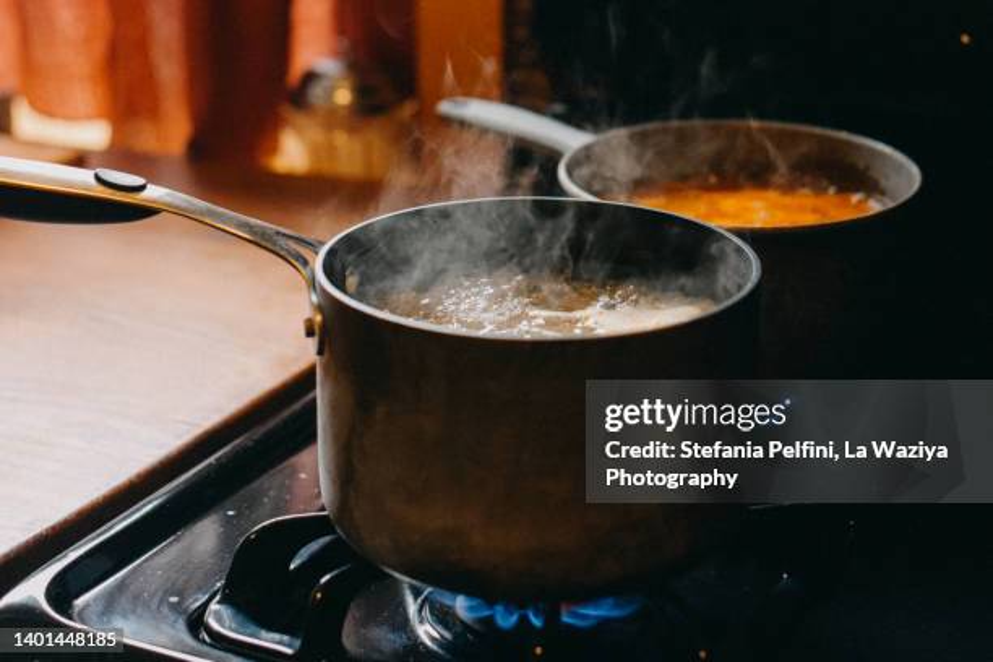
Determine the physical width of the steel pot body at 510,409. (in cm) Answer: 17.4
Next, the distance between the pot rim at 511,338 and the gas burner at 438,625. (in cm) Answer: 19.5
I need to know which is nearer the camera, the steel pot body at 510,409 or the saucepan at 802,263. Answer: steel pot body
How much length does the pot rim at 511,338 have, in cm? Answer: 18.4
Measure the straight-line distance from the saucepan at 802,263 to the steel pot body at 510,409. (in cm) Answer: 20.4
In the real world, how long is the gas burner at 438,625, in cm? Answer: 27.4
